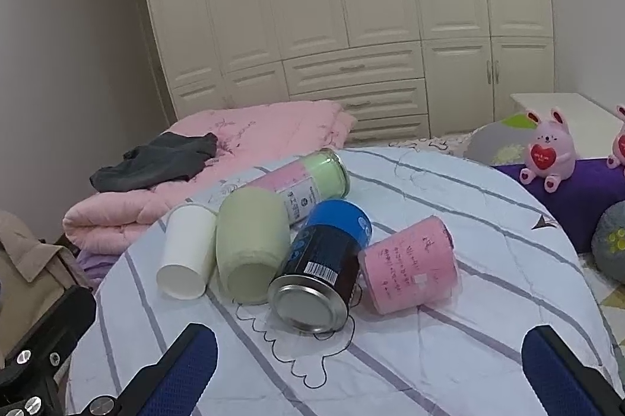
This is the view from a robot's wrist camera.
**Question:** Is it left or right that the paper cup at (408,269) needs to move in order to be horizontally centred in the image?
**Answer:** left

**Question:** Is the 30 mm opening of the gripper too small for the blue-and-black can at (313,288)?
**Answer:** yep

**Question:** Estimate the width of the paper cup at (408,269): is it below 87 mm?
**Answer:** yep

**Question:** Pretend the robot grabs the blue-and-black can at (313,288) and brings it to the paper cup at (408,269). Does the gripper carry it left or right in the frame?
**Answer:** right

